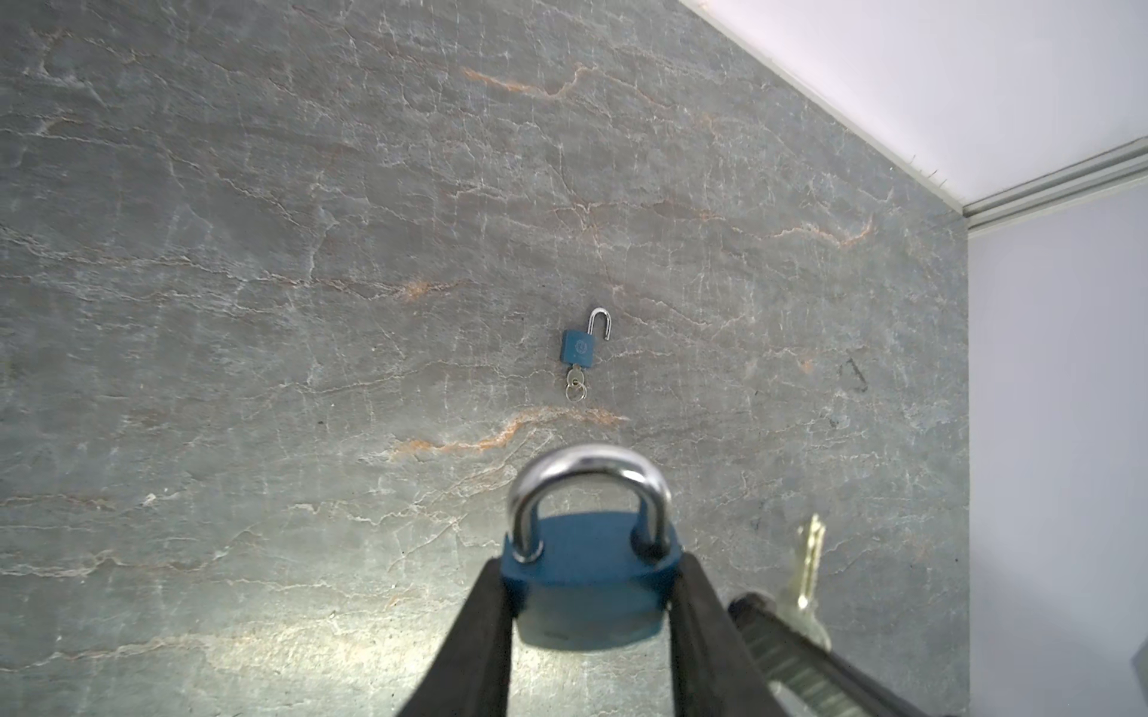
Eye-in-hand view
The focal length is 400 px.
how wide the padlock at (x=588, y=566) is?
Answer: 3.6 cm
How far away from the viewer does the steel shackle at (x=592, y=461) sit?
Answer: 7.4 cm
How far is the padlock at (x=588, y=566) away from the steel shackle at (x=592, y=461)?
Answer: 2.4 cm
